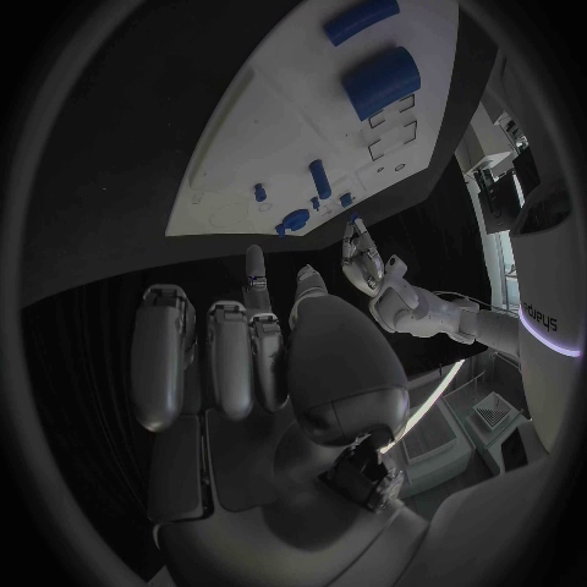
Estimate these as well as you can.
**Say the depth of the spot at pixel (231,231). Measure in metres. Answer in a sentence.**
The spot at pixel (231,231) appears at a camera distance of 0.294m.

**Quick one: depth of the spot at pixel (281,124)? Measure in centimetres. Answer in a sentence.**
The camera sees the spot at pixel (281,124) at a depth of 11.1cm.

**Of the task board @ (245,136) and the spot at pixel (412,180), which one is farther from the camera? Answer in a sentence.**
Comparing the spot at pixel (412,180) with the task board @ (245,136), the object at greater depth is the spot at pixel (412,180).

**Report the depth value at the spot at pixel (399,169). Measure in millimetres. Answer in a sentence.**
From where the picture was taken, the spot at pixel (399,169) is about 241mm away.

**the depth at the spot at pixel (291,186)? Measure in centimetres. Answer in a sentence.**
From the lens, the spot at pixel (291,186) is about 20.6cm away.

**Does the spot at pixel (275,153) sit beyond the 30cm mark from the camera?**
No.

